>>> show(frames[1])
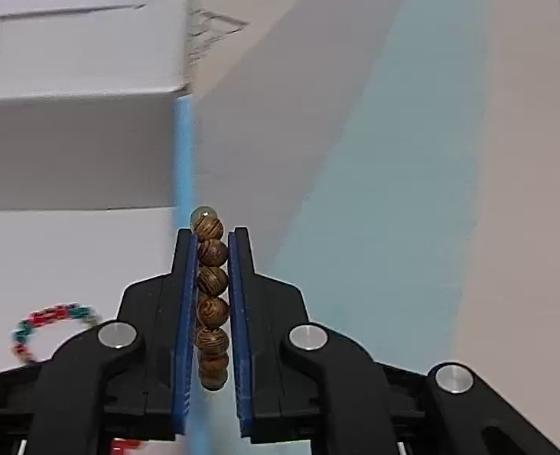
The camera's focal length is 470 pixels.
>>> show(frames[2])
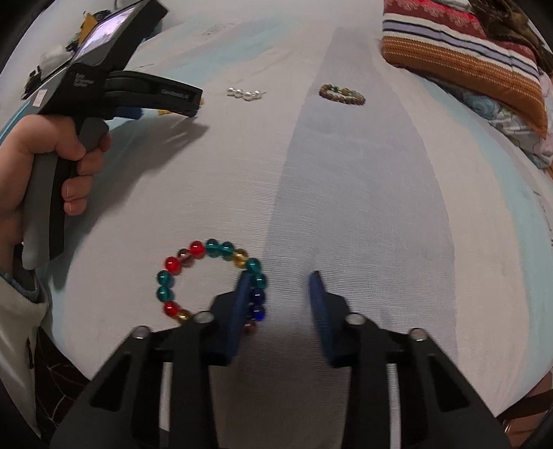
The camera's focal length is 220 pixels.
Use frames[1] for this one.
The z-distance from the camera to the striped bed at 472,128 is 48.1 centimeters.
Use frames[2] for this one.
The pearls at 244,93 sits 22.5 centimeters from the camera.
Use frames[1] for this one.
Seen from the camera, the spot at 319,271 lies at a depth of 35.6 centimeters.
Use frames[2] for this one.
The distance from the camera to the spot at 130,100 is 10.5 centimeters.
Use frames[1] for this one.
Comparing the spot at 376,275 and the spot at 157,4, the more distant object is the spot at 157,4.
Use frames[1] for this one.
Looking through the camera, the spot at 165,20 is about 46.8 centimeters away.
